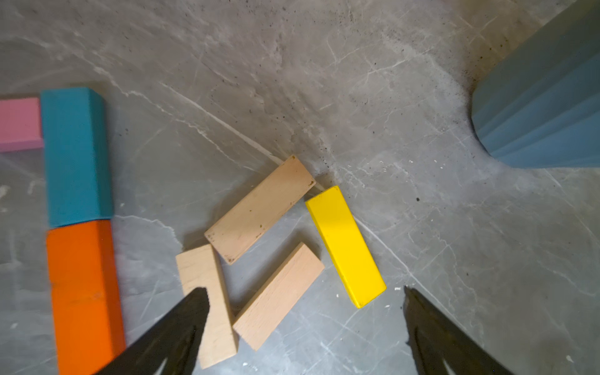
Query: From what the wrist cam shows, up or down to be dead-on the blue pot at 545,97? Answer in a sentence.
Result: As shown by the wrist cam, the gripper reaches the blue pot at 545,97 in aim by moving up.
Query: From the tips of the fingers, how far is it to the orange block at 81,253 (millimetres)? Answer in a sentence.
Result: The orange block at 81,253 sits 150mm from the gripper's fingertips.
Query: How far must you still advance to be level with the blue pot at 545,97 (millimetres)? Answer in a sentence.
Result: The forward distance from the fingertips along the approach axis to the blue pot at 545,97 is 108mm.
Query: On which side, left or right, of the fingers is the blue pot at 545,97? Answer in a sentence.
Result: From the hand's current position, the blue pot at 545,97 is to the right.
